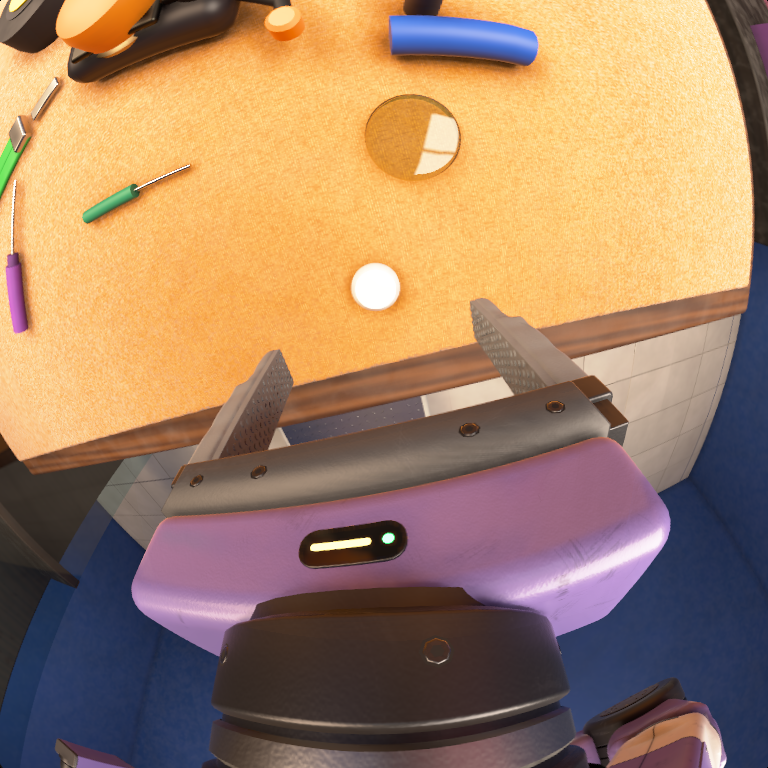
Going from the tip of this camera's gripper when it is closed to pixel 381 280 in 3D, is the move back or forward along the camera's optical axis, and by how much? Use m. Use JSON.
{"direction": "forward", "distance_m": 0.092}

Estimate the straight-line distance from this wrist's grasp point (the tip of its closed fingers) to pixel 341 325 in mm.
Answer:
137

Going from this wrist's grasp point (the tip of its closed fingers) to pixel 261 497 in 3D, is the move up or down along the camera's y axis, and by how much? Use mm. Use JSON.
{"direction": "down", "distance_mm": 49}

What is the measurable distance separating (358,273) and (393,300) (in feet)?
0.131

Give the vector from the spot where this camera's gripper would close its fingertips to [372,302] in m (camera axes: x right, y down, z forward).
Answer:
(-0.006, -0.049, 0.102)

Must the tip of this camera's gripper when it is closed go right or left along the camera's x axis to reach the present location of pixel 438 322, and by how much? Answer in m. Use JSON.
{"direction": "right", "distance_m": 0.057}

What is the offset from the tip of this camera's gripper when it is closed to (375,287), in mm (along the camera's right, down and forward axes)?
(-4, -61, 94)

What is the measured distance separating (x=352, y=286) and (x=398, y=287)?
0.041m

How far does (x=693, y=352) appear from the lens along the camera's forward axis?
3.853 feet

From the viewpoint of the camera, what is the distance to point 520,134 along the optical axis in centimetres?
21.8

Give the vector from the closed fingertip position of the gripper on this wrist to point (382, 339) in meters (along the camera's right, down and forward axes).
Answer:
(0.002, -0.020, 0.136)

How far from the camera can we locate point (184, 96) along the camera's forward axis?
181 millimetres

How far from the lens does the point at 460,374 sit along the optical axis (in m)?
0.375

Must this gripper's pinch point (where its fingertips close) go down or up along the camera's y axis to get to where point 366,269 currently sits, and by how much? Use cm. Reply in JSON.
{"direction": "up", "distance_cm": 7.6}

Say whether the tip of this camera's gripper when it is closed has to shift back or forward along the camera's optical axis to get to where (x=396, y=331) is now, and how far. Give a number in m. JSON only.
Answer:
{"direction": "forward", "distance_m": 0.133}

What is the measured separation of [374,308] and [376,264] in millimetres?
40

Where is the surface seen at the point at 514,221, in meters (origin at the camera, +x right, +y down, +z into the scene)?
(0.122, -0.151, 0.262)

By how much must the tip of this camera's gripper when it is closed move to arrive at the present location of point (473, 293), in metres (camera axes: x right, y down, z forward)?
(0.090, -0.063, 0.114)

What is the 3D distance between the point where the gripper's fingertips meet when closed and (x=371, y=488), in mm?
130

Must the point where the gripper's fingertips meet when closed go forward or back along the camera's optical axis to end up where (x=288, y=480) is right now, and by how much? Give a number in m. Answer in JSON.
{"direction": "back", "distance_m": 0.115}
